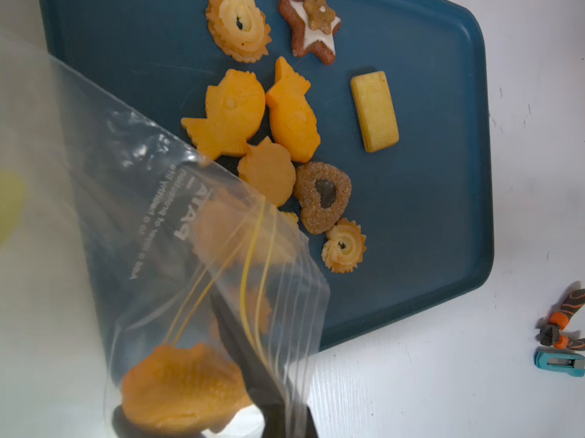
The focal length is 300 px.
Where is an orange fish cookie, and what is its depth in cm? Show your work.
Pixel: (221, 133)
Opposite edges: (200, 152), (258, 81)
Apparent size = sqrt((258 - 200)^2 + (152 - 81)^2) = 92 px
Actual size ≈ 5.5 cm
Distance from the camera = focal length * actual size / apparent size = 300 * 5.5 / 92 = 17.9 cm
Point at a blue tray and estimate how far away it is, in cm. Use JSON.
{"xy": [129, 32], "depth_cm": 16.5}
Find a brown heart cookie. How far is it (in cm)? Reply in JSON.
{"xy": [323, 185], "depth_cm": 21.7}
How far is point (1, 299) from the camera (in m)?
0.146
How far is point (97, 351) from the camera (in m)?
0.164
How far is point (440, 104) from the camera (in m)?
0.295
